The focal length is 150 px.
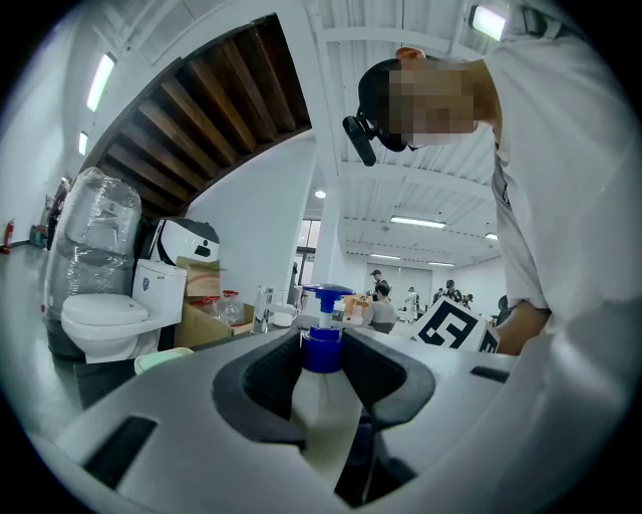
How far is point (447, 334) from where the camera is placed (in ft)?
0.377

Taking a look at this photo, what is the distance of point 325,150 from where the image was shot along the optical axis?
1637mm

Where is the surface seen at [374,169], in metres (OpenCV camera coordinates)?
(0.777, -1.258, 1.961)

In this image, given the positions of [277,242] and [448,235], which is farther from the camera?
[448,235]

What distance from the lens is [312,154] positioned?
4.966ft

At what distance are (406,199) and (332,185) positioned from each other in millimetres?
1476

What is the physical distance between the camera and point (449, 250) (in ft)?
12.688

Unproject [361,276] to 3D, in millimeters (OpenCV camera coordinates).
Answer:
(1358, 719, 4962)

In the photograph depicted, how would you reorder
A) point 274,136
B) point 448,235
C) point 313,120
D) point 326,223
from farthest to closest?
point 448,235
point 326,223
point 274,136
point 313,120

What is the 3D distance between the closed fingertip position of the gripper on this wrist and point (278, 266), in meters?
1.219

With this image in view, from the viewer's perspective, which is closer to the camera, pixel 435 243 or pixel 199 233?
pixel 199 233

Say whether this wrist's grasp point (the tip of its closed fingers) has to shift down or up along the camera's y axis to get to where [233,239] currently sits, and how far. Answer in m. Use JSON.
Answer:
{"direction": "up", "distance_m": 0.213}

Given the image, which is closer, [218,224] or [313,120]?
[313,120]

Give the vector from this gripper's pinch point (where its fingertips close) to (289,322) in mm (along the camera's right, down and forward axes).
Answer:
(-152, 252, 531)

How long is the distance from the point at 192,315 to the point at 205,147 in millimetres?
1701

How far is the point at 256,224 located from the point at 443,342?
5.023 feet

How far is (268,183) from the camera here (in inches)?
58.53

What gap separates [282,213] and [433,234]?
378.2cm

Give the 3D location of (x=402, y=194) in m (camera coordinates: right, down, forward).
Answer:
(1.495, -1.123, 2.469)

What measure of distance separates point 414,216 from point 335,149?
2.402 metres

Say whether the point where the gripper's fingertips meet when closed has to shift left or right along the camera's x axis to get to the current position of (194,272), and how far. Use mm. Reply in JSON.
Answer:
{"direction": "left", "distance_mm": 854}

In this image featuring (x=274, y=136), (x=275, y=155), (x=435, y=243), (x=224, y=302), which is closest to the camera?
(x=224, y=302)

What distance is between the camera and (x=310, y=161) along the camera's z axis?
149.1cm

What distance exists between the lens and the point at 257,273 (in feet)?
4.180

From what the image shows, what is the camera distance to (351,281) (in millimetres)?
4981

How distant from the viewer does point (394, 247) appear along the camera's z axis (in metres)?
4.453

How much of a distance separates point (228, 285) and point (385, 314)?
1.973m
